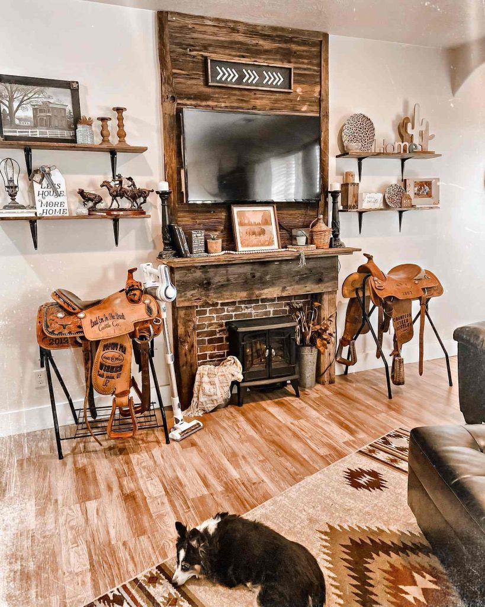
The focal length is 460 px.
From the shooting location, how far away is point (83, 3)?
2.62 metres

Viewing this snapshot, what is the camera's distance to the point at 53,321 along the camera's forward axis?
2393mm

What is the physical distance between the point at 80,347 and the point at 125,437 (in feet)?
1.87

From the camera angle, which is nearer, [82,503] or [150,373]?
[82,503]

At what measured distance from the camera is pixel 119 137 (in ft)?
8.93

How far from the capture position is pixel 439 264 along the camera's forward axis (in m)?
3.75

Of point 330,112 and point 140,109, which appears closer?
point 140,109

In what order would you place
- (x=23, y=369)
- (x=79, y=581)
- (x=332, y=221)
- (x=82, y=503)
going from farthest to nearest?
1. (x=332, y=221)
2. (x=23, y=369)
3. (x=82, y=503)
4. (x=79, y=581)

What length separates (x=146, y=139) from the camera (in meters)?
2.88

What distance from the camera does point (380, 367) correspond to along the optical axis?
12.3ft

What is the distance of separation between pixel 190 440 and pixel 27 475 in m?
0.86

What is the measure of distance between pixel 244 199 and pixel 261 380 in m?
1.24

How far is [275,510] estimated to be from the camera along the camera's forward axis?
6.47ft

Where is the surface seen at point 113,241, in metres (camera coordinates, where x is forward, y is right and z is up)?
(2.89, -0.82, 0.39)

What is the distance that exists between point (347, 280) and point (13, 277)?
2.23m

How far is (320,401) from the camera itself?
313 centimetres

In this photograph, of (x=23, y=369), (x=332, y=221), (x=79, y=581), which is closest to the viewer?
(x=79, y=581)

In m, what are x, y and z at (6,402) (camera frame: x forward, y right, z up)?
(2.74, -1.42, -0.59)

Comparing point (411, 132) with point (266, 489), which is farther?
point (411, 132)

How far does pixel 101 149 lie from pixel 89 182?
22 cm

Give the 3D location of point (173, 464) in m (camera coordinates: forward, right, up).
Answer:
(2.38, -0.36, -0.84)

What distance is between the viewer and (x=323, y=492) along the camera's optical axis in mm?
2088

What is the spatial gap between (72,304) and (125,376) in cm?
48
